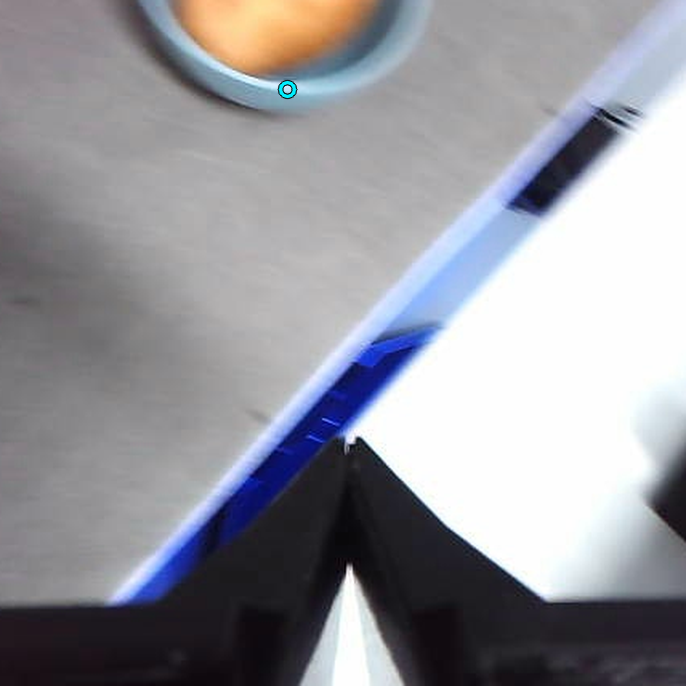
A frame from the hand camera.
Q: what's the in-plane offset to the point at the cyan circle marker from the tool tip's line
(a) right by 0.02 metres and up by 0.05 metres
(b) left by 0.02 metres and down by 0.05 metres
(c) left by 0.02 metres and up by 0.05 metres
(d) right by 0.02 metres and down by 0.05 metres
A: (c)
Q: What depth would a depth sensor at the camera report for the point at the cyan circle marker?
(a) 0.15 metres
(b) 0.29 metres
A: (b)
